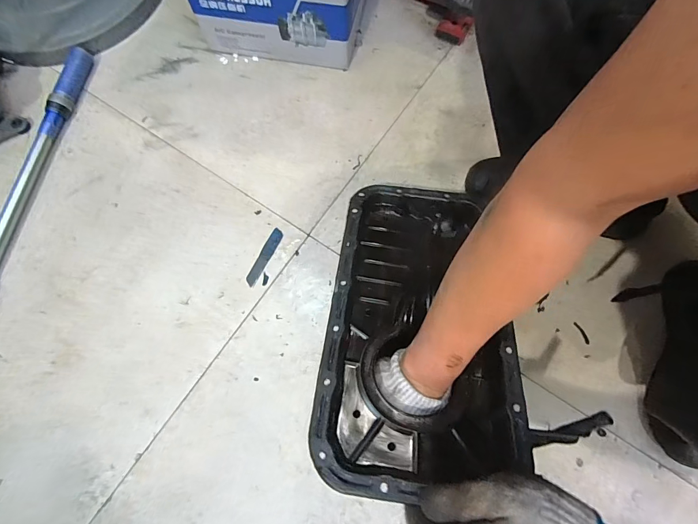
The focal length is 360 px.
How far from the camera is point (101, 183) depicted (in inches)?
24.28

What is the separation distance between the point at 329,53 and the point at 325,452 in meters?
0.636

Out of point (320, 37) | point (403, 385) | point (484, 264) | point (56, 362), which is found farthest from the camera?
point (320, 37)

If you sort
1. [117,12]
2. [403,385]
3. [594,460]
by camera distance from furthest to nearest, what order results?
1. [117,12]
2. [594,460]
3. [403,385]

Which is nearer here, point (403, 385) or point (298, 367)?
point (403, 385)

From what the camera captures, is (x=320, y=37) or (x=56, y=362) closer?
(x=56, y=362)

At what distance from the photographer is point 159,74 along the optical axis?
2.242ft

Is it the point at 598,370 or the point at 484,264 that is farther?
the point at 598,370

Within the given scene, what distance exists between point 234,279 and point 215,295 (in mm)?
37

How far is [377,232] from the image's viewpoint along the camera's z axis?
0.520 m

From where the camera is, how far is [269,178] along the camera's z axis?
0.608 m

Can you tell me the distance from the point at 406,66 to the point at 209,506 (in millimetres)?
775

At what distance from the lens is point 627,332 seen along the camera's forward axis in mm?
520

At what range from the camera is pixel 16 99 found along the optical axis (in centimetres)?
67.3

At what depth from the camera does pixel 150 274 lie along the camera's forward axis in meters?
0.563

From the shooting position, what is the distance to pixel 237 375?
0.518 metres

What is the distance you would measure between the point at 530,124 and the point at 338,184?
310 millimetres

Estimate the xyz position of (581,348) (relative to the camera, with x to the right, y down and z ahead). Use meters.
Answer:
(0.337, 0.125, 0.517)

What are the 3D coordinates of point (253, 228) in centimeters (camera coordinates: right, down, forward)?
(-15.6, -5.5, 58.4)

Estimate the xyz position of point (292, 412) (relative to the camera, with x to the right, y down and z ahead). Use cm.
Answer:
(-7.9, 21.1, 50.1)

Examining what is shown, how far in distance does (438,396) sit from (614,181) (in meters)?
0.279

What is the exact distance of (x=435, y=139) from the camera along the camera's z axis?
0.624 m

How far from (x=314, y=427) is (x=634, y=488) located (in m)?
0.444
